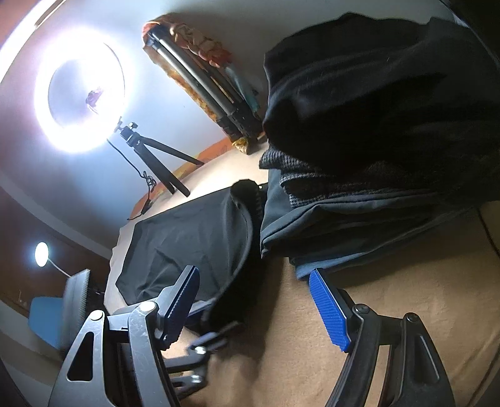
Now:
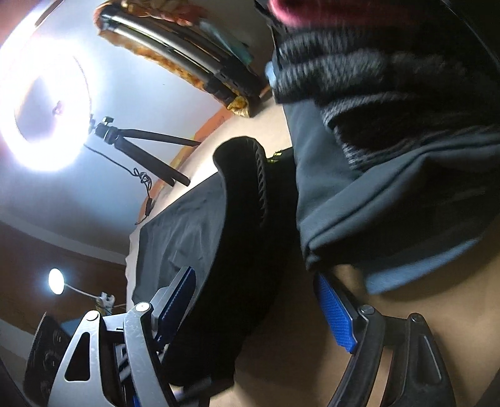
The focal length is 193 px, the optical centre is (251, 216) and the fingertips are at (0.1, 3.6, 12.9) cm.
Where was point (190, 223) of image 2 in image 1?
[186, 226]
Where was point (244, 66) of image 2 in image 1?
[251, 111]
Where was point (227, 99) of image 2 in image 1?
[232, 135]
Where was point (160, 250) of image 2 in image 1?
[153, 245]
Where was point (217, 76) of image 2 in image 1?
[229, 117]
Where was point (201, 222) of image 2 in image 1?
[197, 227]
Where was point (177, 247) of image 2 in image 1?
[171, 244]
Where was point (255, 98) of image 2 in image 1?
[253, 139]
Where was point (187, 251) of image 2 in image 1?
[182, 248]
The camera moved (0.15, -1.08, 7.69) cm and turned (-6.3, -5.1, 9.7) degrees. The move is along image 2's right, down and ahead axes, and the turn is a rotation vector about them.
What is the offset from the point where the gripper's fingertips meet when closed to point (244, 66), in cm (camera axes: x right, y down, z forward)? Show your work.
Same point in image 1: (251, 111)
Lens distortion: too large to triangulate
Depth by eye ~ 19.6 cm
Right of the camera ~ -0.9 cm
Down from the camera ~ -19.7 cm
From the fingertips = (right, down, depth) - fingertips = (-0.9, -19.7, 19.6) - (0.1, 3.6, 12.9) = (-1.0, -23.3, 6.7) cm
Between the fingers? no
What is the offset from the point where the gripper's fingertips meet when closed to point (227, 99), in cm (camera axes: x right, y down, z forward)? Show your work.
Same point in image 1: (232, 135)
Lens distortion: too large to triangulate
Depth by eye ~ 24.8 cm
Right of the camera ~ -3.6 cm
Down from the camera ~ -17.5 cm
From the fingertips = (right, down, depth) - fingertips = (-3.6, -17.5, 24.8) - (0.1, 3.6, 12.9) = (-3.7, -21.1, 11.9) cm
Between the fingers? no
